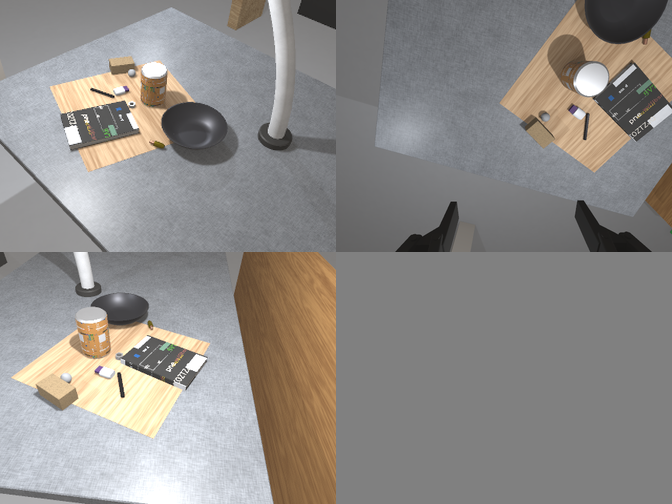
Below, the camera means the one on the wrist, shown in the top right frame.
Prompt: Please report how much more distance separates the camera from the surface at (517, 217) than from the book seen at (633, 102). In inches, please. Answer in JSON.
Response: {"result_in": 49.6}

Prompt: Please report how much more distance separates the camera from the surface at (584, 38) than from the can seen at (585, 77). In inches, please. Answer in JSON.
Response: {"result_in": 2.9}

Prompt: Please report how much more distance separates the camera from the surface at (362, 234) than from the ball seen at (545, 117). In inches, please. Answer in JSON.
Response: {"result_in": 52.8}

